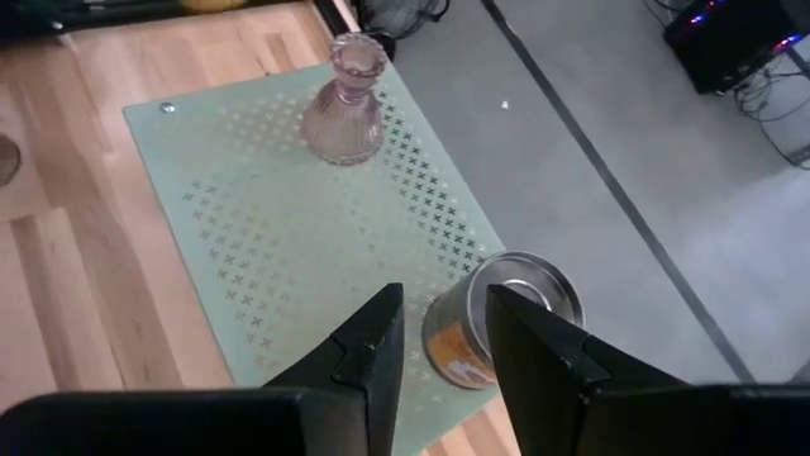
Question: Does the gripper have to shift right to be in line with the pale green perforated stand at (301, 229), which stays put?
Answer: No.

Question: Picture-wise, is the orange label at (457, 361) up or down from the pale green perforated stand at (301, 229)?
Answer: Down.

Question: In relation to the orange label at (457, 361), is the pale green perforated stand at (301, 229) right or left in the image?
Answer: Left.

